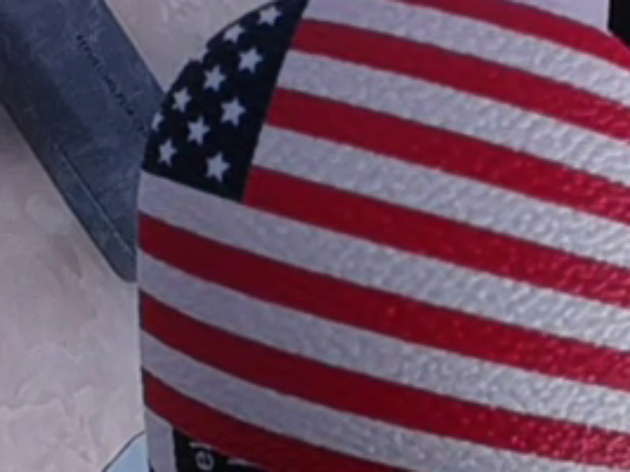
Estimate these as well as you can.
the case at column 67, row 97 observed depth ... 35.3 cm
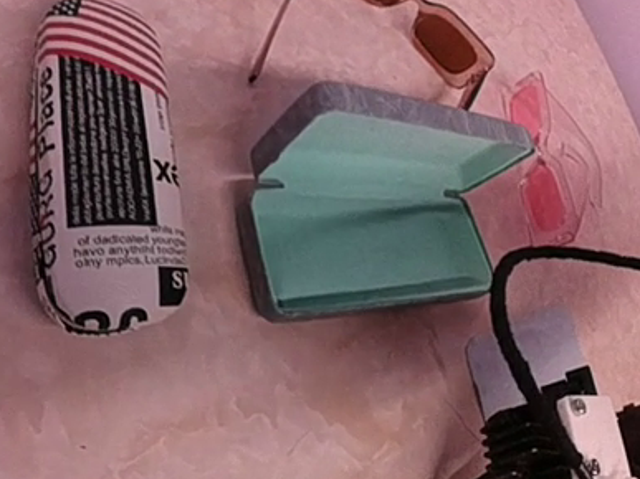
the spot at column 75, row 101 observed depth ... 21.9 cm
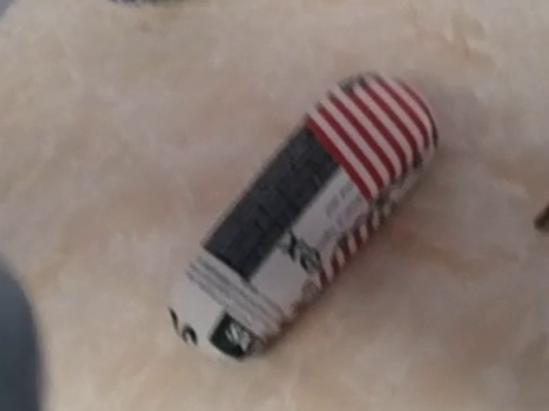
the striped pouch at column 302, row 217 observed depth ... 37.7 cm
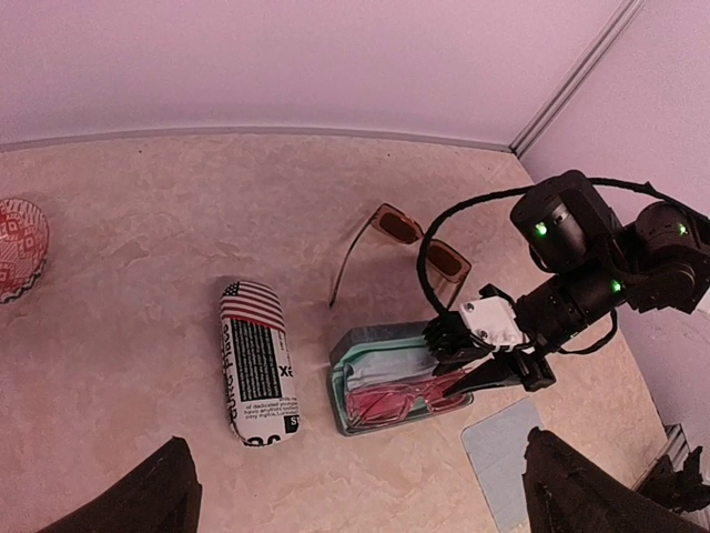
the open blue-grey case at column 377, row 339 observed depth ... 33.8 cm
